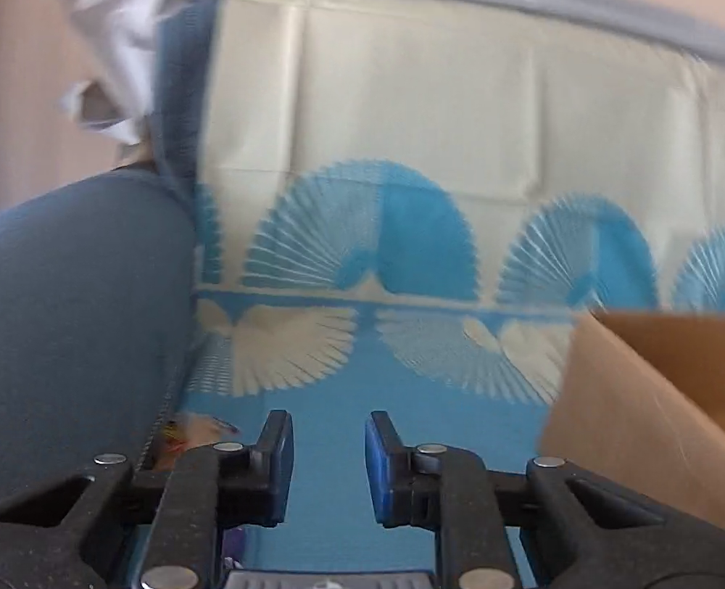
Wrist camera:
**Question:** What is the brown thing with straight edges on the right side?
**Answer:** It is an open cardboard box.

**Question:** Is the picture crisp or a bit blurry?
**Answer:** A bit blurry

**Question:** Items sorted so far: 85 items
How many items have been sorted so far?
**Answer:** 85 items

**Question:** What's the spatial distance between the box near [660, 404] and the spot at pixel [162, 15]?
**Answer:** Looks like 65cm.

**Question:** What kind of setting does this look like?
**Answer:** It looks like an indoor seat or sofa covered with a blue and cream patterned cloth.

